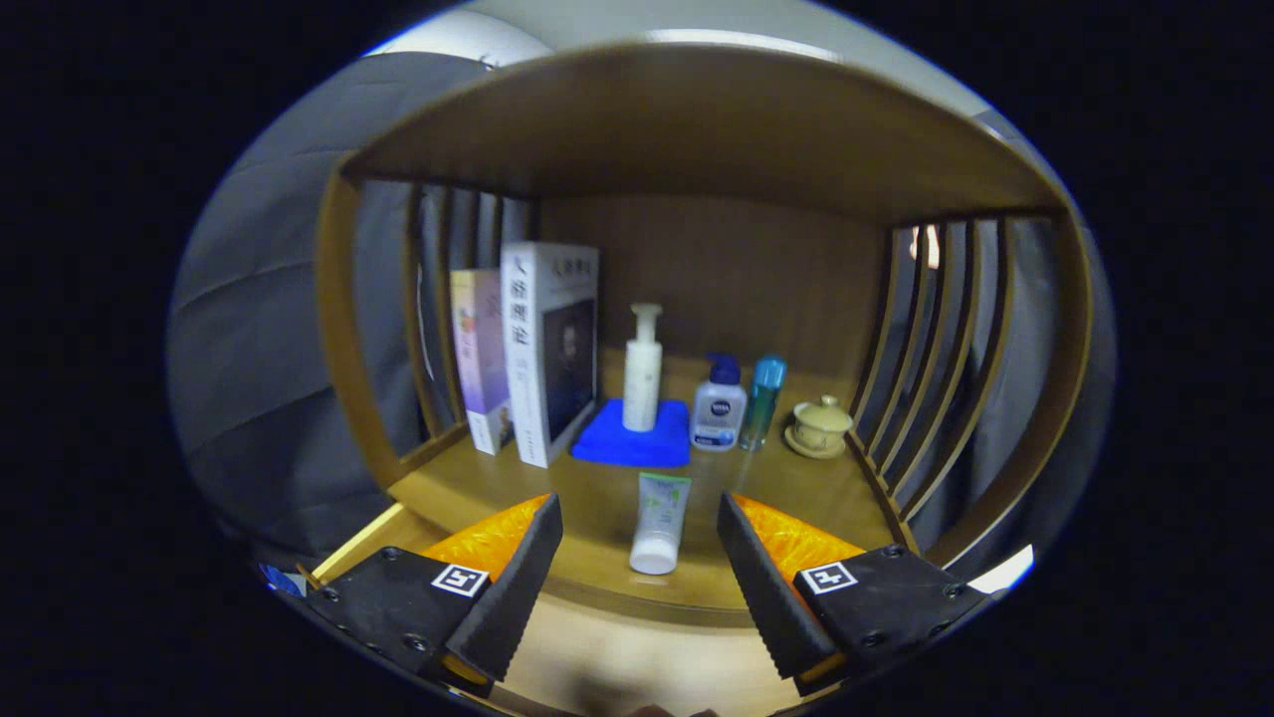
Operator: In a camera frame with z pointing forward, is the z-offset from the small tube near x=659, y=523 to the tall white pump bottle near x=643, y=369 positive or negative?
Robot: Positive.
Operator: Leaving out the nearer of the thin teal bottle near x=763, y=401 and the small tube near x=659, y=523 to the camera, is the thin teal bottle near x=763, y=401 the one left?
Robot: Yes.
